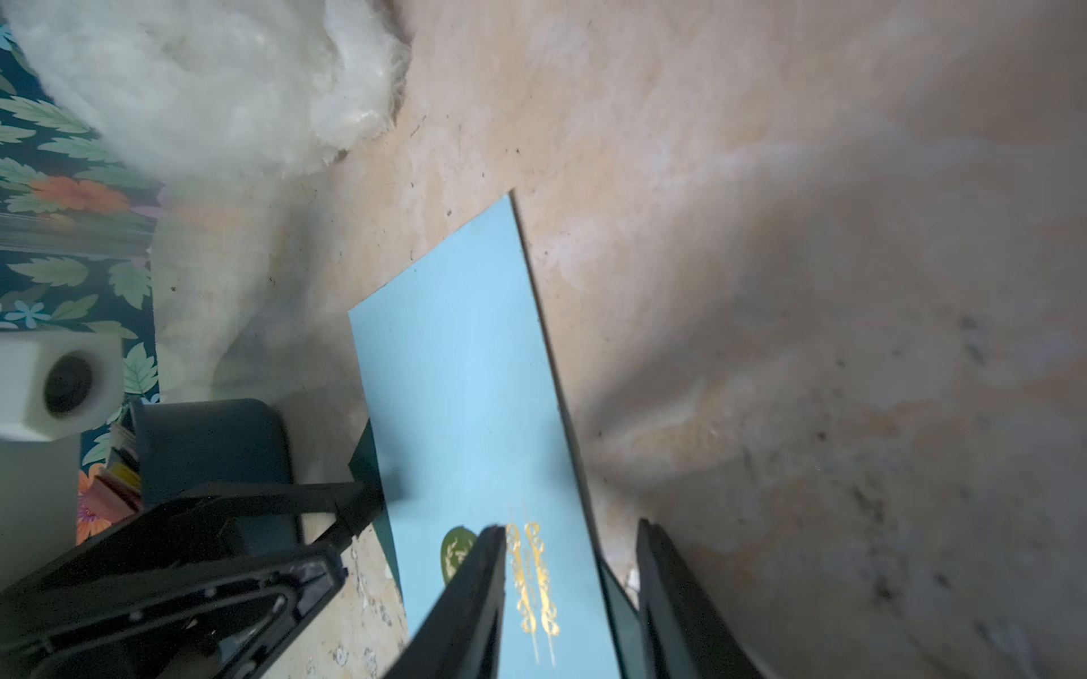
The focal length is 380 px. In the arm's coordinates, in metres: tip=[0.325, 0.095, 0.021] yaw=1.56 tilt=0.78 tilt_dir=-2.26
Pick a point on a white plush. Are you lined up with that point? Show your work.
White plush: pixel (206, 76)
Where the gripper would land if lowered straight down: (595, 522)
Gap right in the picture ≈ -0.124 m
Gap up in the picture ≈ 0.135 m
Picture right, in the arm's axes = (cos(yaw), sin(yaw)) = (cos(1.56), sin(1.56)) = (0.011, 1.000)
Picture up, in the arm's axes = (-sin(yaw), cos(yaw)) = (-1.000, 0.011)
Move = gap right * picture right + gap up * picture up = -0.124 * (0.011, 1.000) + 0.135 * (-1.000, 0.011) = (-0.136, -0.123) m
Goal = tip + move = (0.325, 0.095) + (-0.136, -0.123) = (0.189, -0.028) m
Distance to move = sqrt((-0.136)^2 + (-0.123)^2) = 0.183 m
Lined up (within 0.02 m)? 0.183 >= 0.02, so no
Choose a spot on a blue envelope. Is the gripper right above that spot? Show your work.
Blue envelope: pixel (470, 383)
Where the gripper would land if lowered straight down: (595, 522)
Gap right in the picture ≈ -0.052 m
Gap up in the picture ≈ 0.032 m
Picture right, in the arm's axes = (cos(yaw), sin(yaw)) = (cos(1.56), sin(1.56)) = (0.011, 1.000)
Picture up, in the arm's axes = (-sin(yaw), cos(yaw)) = (-1.000, 0.011)
Move = gap right * picture right + gap up * picture up = -0.052 * (0.011, 1.000) + 0.032 * (-1.000, 0.011) = (-0.033, -0.052) m
Goal = tip + move = (0.325, 0.095) + (-0.033, -0.052) = (0.292, 0.043) m
Distance to move = sqrt((-0.033)^2 + (-0.052)^2) = 0.062 m
Lined up (within 0.02 m)? 0.062 >= 0.02, so no
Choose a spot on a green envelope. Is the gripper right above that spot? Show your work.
Green envelope: pixel (617, 594)
Where the gripper would land if lowered straight down: (595, 522)
Gap right in the picture ≈ 0.007 m
Gap up in the picture ≈ -0.016 m
Picture right, in the arm's axes = (cos(yaw), sin(yaw)) = (cos(1.56), sin(1.56)) = (0.011, 1.000)
Picture up, in the arm's axes = (-sin(yaw), cos(yaw)) = (-1.000, 0.011)
Move = gap right * picture right + gap up * picture up = 0.007 * (0.011, 1.000) + (-0.016) * (-1.000, 0.011) = (0.016, 0.007) m
Goal = tip + move = (0.325, 0.095) + (0.016, 0.007) = (0.341, 0.102) m
Distance to move = sqrt(0.016^2 + 0.007^2) = 0.017 m
Lined up (within 0.02 m)? 0.017 < 0.02, so yes
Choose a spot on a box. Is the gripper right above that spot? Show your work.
Box: pixel (218, 441)
Where the gripper would land if lowered straight down: (595, 522)
Gap right in the picture ≈ -0.229 m
Gap up in the picture ≈ -0.009 m (as if seen from straight overhead; perspective puts the point's pixel above the landing spot)
Picture right, in the arm's axes = (cos(yaw), sin(yaw)) = (cos(1.56), sin(1.56)) = (0.011, 1.000)
Picture up, in the arm's axes = (-sin(yaw), cos(yaw)) = (-1.000, 0.011)
Move = gap right * picture right + gap up * picture up = -0.229 * (0.011, 1.000) + (-0.009) * (-1.000, 0.011) = (0.006, -0.229) m
Goal = tip + move = (0.325, 0.095) + (0.006, -0.229) = (0.331, -0.134) m
Distance to move = sqrt(0.006^2 + (-0.229)^2) = 0.229 m
Lined up (within 0.02 m)? 0.229 >= 0.02, so no
